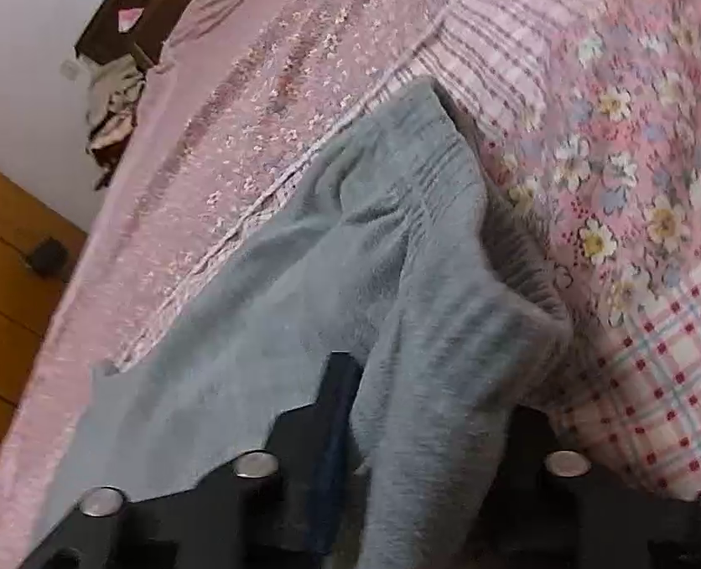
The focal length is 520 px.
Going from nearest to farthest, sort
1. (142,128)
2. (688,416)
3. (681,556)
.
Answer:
(681,556) < (688,416) < (142,128)

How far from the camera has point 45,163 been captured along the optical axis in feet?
8.474

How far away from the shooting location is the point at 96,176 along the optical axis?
2662 millimetres

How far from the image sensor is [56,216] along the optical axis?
2.729 meters

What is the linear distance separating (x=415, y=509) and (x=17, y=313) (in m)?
2.698

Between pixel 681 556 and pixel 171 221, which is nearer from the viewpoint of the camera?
pixel 681 556

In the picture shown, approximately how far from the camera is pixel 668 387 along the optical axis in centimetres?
9.4

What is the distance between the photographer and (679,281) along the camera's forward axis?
0.100 m

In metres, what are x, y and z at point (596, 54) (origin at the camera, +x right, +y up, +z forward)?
(0.076, 0.071, 0.137)

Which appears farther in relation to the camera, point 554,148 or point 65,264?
point 65,264

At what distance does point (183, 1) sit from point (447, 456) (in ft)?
8.527

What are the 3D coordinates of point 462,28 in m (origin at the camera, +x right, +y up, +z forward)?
(0.049, 0.117, 0.212)

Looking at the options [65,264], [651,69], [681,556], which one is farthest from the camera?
[65,264]

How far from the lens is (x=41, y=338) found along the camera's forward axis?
225.1 cm

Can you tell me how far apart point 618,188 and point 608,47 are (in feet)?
0.174

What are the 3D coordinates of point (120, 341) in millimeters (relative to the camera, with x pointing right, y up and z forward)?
(-205, -53, 429)

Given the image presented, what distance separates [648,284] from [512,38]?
122 millimetres

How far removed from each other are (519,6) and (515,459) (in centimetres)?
18.3

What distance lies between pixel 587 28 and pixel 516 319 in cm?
12.1

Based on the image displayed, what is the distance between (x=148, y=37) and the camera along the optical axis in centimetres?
221.7

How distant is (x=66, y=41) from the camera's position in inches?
86.99

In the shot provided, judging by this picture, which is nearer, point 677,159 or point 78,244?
point 677,159

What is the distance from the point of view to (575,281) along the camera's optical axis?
0.393 ft
